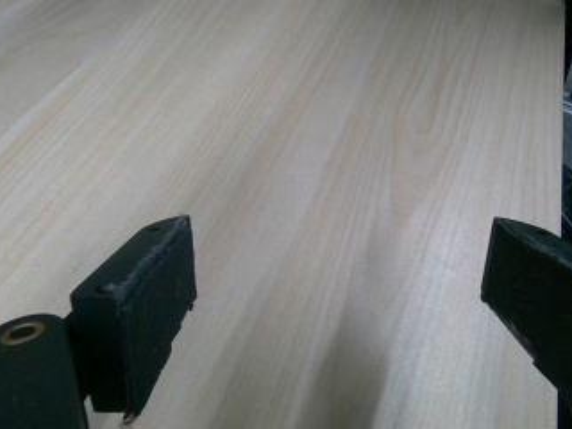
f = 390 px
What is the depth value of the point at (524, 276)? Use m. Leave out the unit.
0.08

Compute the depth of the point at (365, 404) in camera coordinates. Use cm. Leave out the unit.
12

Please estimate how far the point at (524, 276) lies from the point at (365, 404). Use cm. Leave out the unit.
7

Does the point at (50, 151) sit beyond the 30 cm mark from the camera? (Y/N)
N

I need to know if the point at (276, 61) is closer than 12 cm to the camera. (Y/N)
N

